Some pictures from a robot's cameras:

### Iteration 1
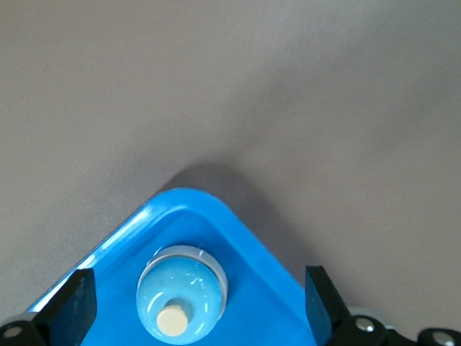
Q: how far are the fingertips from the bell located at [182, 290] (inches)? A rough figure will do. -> 3 in

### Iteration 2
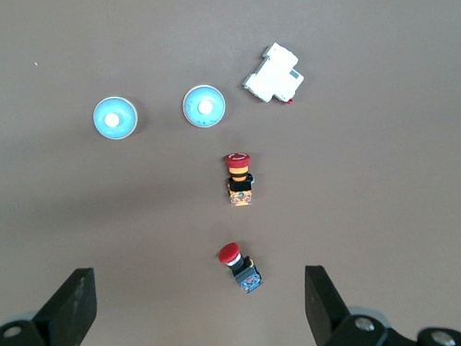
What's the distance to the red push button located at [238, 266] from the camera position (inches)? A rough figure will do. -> 23 in
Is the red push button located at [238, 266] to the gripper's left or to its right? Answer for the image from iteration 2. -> Right
